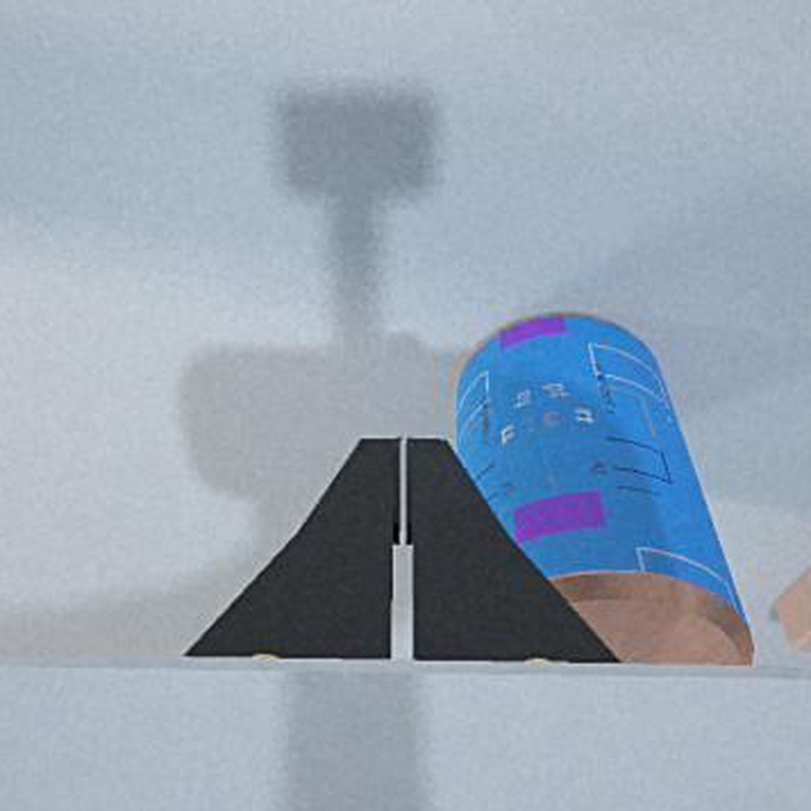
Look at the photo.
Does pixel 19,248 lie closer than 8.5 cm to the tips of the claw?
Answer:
no
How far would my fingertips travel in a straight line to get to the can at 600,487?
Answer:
7 cm
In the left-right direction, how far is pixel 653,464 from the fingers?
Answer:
right by 7 cm
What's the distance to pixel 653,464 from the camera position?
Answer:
21 cm
